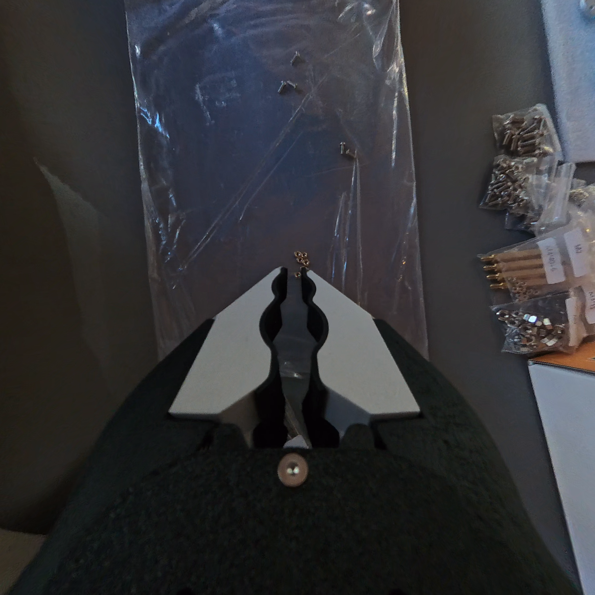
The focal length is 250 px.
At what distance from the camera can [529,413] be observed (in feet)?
0.563

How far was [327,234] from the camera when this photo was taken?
0.164m

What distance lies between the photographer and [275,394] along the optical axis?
0.259 feet

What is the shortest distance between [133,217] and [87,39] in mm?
115

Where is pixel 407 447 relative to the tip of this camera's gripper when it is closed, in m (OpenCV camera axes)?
(0.026, 0.049, -0.096)

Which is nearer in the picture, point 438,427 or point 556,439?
point 438,427

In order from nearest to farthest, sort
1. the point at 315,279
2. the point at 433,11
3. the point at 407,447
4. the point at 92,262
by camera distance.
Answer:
the point at 407,447
the point at 315,279
the point at 92,262
the point at 433,11

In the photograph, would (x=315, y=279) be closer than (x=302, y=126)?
Yes

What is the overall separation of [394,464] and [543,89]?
10.74 inches

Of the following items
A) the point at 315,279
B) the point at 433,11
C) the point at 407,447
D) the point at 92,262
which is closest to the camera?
the point at 407,447

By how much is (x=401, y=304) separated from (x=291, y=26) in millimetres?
198

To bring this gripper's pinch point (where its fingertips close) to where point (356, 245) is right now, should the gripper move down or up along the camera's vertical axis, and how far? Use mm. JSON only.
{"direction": "up", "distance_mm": 19}

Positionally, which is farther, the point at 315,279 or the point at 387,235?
the point at 387,235

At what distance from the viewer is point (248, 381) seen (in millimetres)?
71

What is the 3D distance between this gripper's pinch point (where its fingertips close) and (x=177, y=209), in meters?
0.085

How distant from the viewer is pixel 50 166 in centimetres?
15.2

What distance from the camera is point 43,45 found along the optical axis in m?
0.153

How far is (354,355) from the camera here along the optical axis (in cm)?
8.0

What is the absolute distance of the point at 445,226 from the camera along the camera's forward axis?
0.561ft

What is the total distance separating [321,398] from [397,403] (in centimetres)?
2.0

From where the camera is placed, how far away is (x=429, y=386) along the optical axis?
7.0 cm

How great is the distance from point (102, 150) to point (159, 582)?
20.4 centimetres

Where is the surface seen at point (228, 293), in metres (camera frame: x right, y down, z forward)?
(-0.044, -0.003, 0.158)

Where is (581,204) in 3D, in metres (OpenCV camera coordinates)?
(0.187, -0.061, 0.164)

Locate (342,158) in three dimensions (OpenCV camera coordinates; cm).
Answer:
(3.0, -9.2, 16.6)

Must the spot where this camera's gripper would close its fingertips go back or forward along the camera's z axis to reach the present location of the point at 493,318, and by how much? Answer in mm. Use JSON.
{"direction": "forward", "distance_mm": 19}

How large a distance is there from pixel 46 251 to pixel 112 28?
14.6 centimetres
